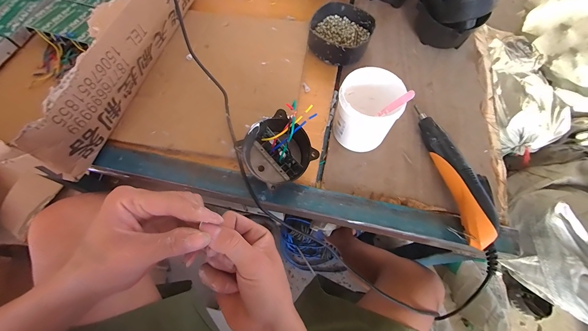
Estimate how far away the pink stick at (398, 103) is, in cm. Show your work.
Edges: (378, 116), (415, 92)
True size ≈ 6.5 cm
Apparent size = √((415 − 378)² + (116 − 92)²) = 44 px
Focal length ≈ 250 px
Depth = focal length × true size ÷ apparent size = 250 × 6.5 ÷ 44 = 36.9 cm
